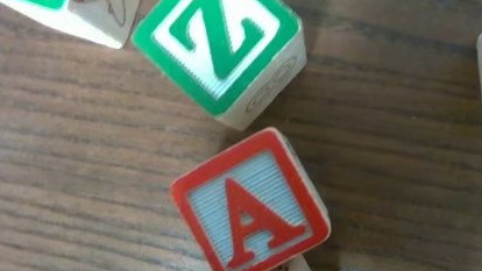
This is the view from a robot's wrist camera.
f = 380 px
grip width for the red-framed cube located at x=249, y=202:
1.2 inches
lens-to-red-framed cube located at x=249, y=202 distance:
3.4 inches
